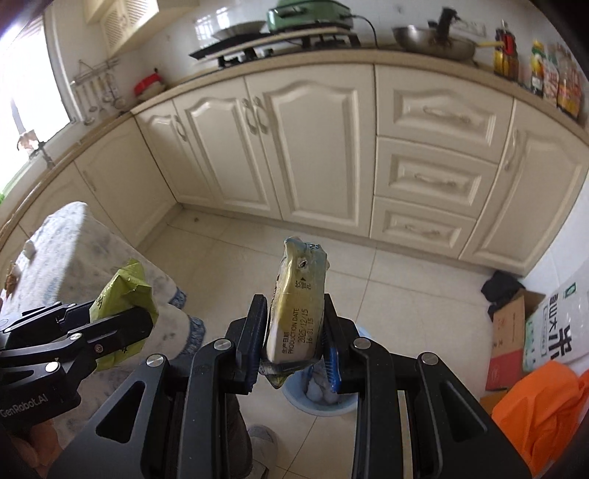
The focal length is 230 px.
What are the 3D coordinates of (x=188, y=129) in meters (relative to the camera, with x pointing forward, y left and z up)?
(0.826, 0.435, 0.486)

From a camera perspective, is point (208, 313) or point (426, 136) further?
point (208, 313)

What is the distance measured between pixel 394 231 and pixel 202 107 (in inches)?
34.47

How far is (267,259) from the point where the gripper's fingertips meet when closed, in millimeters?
884

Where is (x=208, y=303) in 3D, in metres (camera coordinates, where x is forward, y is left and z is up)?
(0.906, 0.344, -0.264)

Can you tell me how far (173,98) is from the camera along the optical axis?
0.72 metres

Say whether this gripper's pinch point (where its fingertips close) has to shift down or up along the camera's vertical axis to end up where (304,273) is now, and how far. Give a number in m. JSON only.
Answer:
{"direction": "up", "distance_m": 0.023}

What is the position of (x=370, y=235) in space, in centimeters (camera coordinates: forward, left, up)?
(87.4, -32.5, 2.7)

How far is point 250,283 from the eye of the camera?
938 millimetres

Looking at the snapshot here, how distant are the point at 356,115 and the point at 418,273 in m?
0.66

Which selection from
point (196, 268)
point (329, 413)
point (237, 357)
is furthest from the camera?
point (196, 268)

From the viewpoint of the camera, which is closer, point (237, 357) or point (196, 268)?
point (237, 357)

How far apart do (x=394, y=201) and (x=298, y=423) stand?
0.80m

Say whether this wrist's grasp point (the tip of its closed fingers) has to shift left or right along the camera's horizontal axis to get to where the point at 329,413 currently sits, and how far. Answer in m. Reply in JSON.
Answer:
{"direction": "right", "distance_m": 0.093}

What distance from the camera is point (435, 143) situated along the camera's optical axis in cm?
48.9

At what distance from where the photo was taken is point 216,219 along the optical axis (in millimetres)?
1264

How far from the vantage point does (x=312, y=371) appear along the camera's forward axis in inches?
24.03

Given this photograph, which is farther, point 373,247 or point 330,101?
point 373,247

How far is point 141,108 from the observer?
809 mm

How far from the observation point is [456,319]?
0.66 m

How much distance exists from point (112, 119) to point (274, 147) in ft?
4.45

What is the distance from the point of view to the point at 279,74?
1.721 ft

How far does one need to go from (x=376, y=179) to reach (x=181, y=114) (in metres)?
0.81

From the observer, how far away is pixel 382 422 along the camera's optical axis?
41 mm

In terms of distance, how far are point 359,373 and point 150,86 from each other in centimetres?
186.2

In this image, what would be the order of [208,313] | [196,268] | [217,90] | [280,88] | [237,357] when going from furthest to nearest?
[196,268] → [208,313] → [217,90] → [280,88] → [237,357]

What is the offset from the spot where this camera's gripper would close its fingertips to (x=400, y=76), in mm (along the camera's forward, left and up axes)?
(270, -273, 444)
